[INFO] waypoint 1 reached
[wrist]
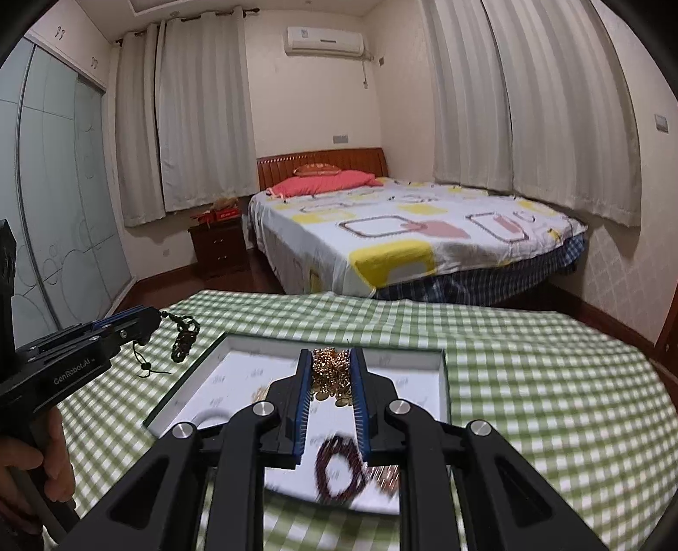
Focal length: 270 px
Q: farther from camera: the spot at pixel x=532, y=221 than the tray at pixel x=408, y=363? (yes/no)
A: Yes.
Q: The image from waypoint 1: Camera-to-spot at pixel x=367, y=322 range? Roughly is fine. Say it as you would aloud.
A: Forty-six centimetres.
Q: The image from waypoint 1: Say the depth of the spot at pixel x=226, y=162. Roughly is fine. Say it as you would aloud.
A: Two hundred thirteen centimetres.
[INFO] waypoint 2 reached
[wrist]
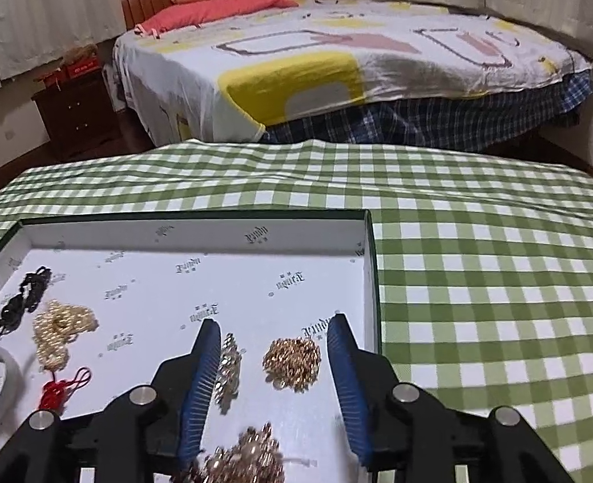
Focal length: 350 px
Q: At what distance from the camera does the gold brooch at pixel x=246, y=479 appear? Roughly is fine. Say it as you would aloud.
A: Twelve centimetres.
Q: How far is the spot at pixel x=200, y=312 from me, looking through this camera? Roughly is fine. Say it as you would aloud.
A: Twenty-one centimetres.
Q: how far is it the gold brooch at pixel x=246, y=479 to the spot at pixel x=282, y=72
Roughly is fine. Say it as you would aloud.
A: Forty-six centimetres.
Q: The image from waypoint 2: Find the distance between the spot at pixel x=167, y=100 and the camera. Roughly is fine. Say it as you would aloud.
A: Sixty-seven centimetres.
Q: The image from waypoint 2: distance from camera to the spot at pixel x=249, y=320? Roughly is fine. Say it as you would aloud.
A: Twenty-one centimetres.
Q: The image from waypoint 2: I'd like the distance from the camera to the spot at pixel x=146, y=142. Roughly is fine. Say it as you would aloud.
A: One hundred seventy-nine centimetres.
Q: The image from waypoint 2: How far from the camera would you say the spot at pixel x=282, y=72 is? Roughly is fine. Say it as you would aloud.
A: Forty-four centimetres.
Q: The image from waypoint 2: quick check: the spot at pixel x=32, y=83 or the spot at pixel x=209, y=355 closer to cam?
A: The spot at pixel x=209, y=355.
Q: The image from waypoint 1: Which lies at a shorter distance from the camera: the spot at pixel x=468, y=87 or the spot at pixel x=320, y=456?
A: The spot at pixel x=320, y=456.
